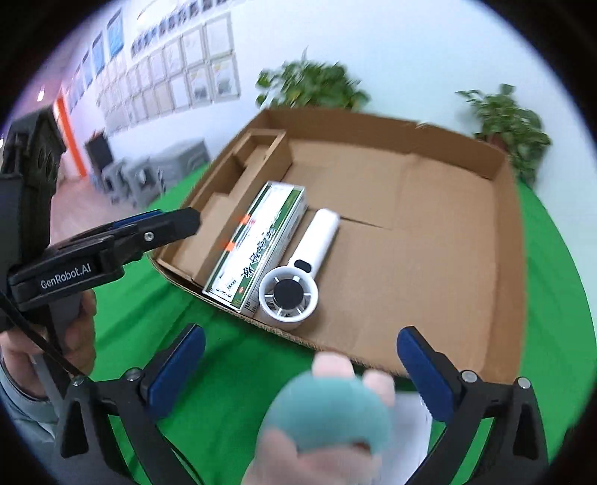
Input: Could you estimate how far pixel 383,232 is from the camera (cm)? Digits only.
Output: 27.6
Input: Could you estimate how far pixel 213,292 is from the camera (cm)? Digits only.
Output: 23.1
Input: Could you estimate how far pixel 350,98 is from the camera (cm)? Digits only.
Output: 91.3
Input: Could you estimate how far pixel 154,316 is from the camera (cm)? Digits only.
Output: 26.4
Input: Could you estimate how far pixel 466,166 is from the camera (cm)? Digits only.
Output: 29.6
Input: Could you estimate how far pixel 225,429 is from the camera (cm)? Digits only.
Output: 17.2
Input: Distance of pixel 412,176 from the lens (cm)? Digits only.
Output: 31.2
